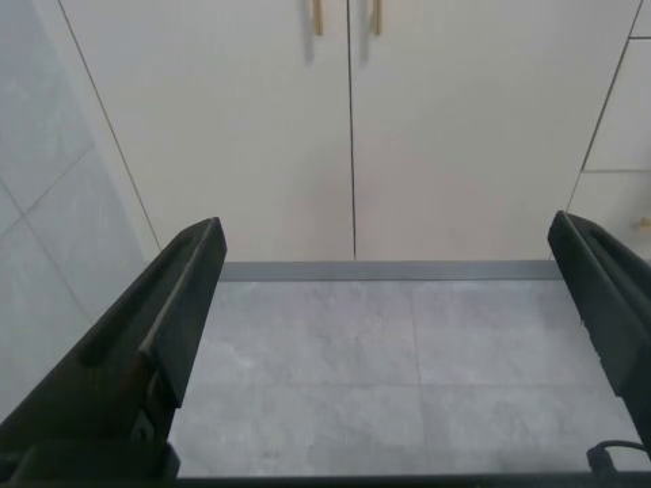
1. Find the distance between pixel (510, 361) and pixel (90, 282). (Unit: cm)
79.7 centimeters
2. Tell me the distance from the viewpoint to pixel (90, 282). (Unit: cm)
76.6 centimeters
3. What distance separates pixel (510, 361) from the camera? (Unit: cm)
85.6 centimeters
